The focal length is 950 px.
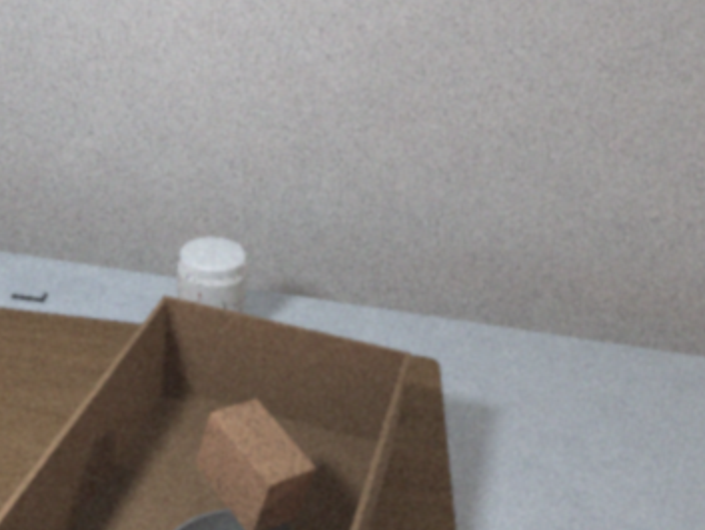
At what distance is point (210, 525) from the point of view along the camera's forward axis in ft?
2.696

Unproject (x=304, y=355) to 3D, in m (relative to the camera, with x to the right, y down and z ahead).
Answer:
(-0.049, 0.091, 0.958)

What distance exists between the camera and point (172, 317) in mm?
972

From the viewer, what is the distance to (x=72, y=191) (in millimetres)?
1328

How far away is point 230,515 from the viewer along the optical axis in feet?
2.715

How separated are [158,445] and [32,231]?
555 mm

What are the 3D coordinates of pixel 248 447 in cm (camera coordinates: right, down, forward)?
(-8.8, 15.5, 79.6)

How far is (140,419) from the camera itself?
0.960m

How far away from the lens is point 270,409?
1002mm

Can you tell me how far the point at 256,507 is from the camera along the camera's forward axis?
786mm

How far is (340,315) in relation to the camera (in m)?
1.195
